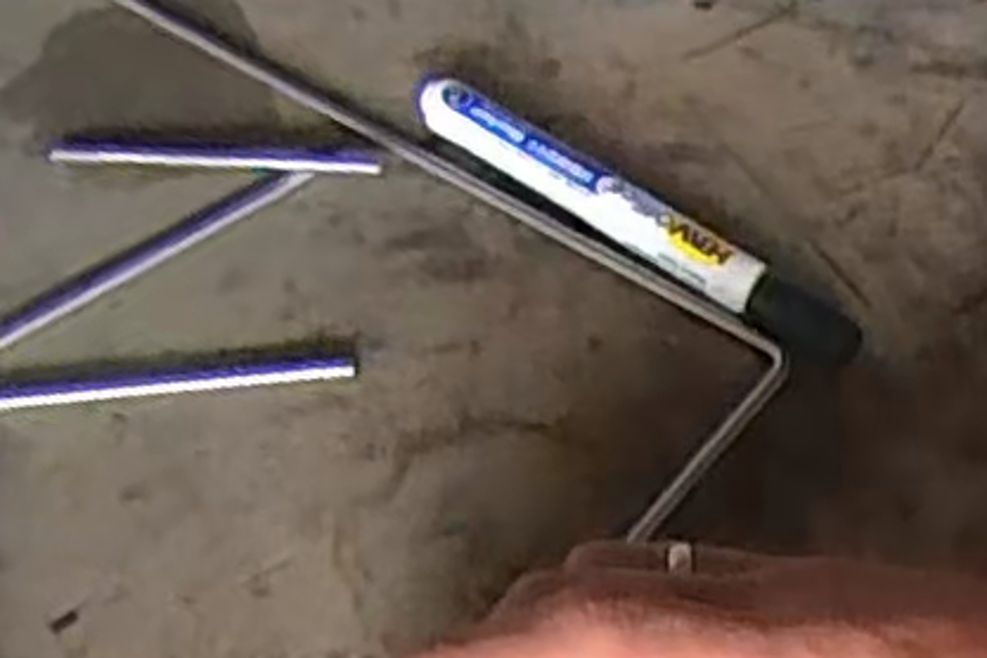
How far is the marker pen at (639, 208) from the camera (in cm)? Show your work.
Edges: (419, 89), (855, 354)
Real size parallel to the image plane ≈ 13.2 cm
Apparent size = √((855 - 419)² + (354 - 89)²) = 510 px
Focal length ≈ 1550 px
Distance = focal length · real size / apparent size = 1550 · 13.2 / 510 = 40.1 cm
